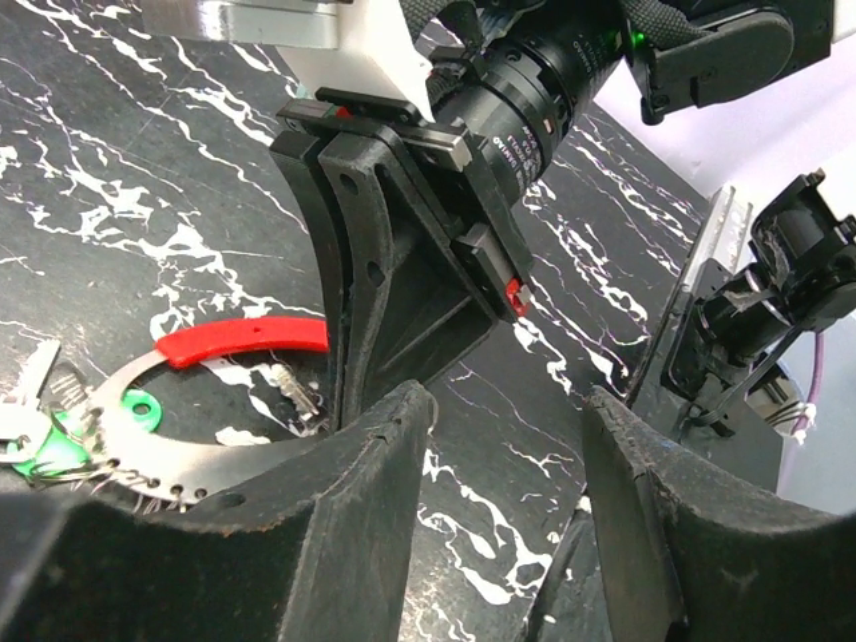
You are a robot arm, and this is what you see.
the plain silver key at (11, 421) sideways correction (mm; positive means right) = -177
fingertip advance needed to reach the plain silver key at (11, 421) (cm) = 2
